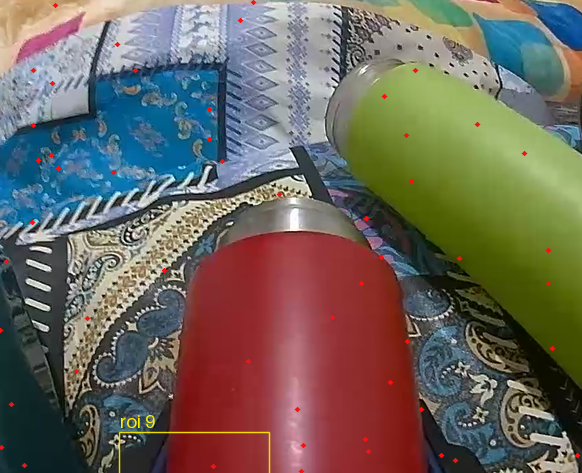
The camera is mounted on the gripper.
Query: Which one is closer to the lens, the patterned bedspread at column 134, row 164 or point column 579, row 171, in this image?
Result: point column 579, row 171
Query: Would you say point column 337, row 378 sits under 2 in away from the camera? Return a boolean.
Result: false
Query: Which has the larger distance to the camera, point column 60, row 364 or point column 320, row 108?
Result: point column 320, row 108
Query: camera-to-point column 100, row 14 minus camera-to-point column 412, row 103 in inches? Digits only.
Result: 8.9
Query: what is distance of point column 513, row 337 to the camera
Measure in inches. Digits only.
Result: 5.2
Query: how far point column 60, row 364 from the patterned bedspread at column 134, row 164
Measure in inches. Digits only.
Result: 9.0
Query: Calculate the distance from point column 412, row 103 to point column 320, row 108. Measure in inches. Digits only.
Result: 9.1
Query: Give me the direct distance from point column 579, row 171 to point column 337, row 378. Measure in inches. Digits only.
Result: 4.0
